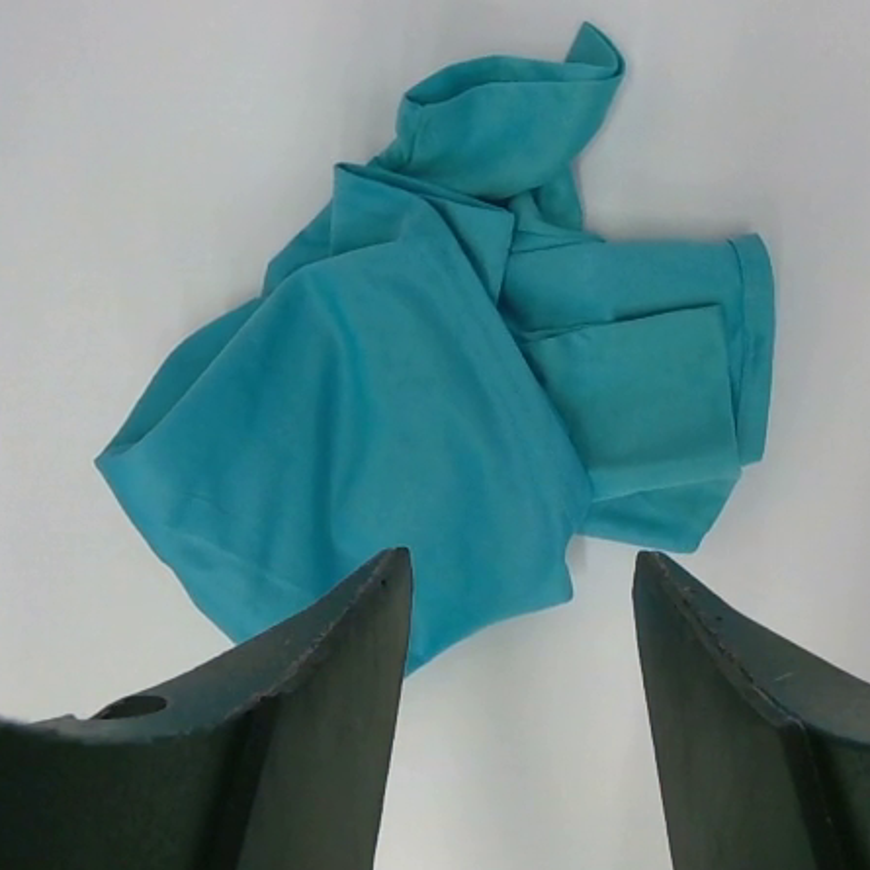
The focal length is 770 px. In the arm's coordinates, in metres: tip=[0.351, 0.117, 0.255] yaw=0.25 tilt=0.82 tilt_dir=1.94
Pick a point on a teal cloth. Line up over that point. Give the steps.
Teal cloth: pixel (460, 380)
Going straight down, the gripper lands at: (580, 478)
Error right in the picture ≈ -0.053 m
Error up in the picture ≈ 0.043 m
Picture right, in the arm's axes = (cos(yaw), sin(yaw)) = (cos(0.25), sin(0.25)) = (0.969, 0.247)
Picture up, in the arm's axes = (-sin(yaw), cos(yaw)) = (-0.247, 0.969)
Move = error right × picture right + error up × picture up = -0.053 × (0.969, 0.247) + 0.043 × (-0.247, 0.969) = (-0.062, 0.029) m
New position = tip + move = (0.351, 0.117) + (-0.062, 0.029) = (0.289, 0.146) m
Length of the move = √((-0.062)² + 0.029²) = 0.068 m
Lined up before moving (within 0.02 m)? 0.068 ≥ 0.02, so no
